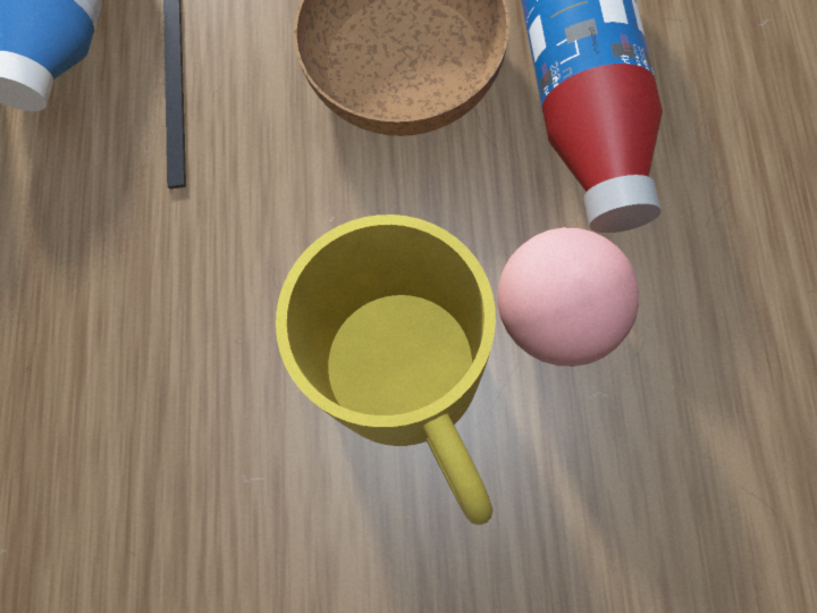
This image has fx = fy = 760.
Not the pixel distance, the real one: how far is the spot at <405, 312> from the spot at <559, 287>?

7.9 cm

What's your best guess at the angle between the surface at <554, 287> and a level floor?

22°

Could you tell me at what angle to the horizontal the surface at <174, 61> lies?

2°

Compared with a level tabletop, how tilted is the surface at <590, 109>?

34°

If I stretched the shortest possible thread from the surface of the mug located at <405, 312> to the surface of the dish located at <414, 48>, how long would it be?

6.8 cm

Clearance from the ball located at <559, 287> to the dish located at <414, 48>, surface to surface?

7.0 cm

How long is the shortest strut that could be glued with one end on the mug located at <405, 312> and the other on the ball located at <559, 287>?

0.9 cm

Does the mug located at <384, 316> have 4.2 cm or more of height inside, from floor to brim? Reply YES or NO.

YES

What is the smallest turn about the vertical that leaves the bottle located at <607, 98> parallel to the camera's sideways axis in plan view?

83°

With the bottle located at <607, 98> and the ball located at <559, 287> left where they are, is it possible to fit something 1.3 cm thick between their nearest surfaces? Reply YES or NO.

NO

